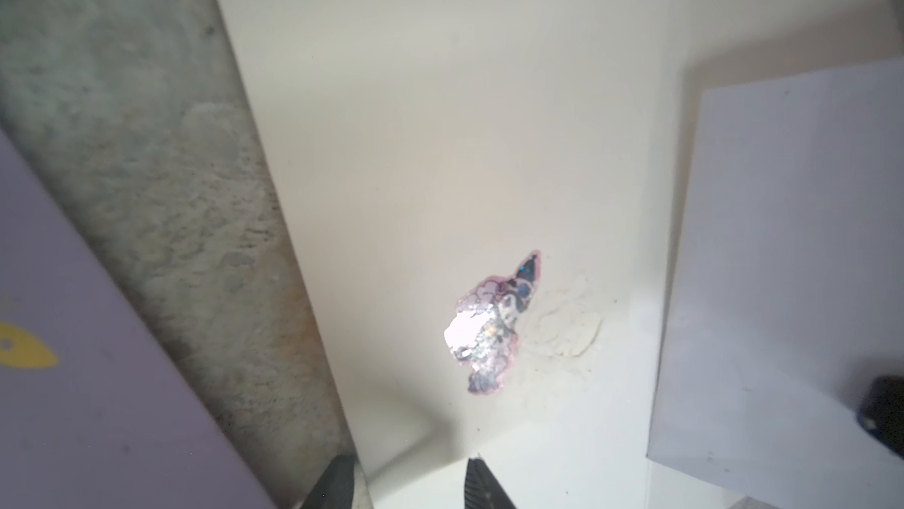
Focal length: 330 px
Input: Would the gripper have to move left or right to meet the small glittery sticker seen at (480, 333)?
Output: right
Input: Identify whether the yellow butterfly seen at (22, 352) is left or right of the gripper in the image.
Output: left
Input: Across and up/down, how far is the lilac card seen at (95, 466) from where the TCP is pointing? I need it in centimetres.
Output: left: 6.9 / up: 2.0
Input: How far forward along the approach axis does the small glittery sticker seen at (480, 333) sit relative to the gripper's fingertips? I need it in centimetres. Digits only.
Output: 1.6
Input: Based on the hand-eye camera, up or down to aim at the small glittery sticker seen at (480, 333)?
Output: up
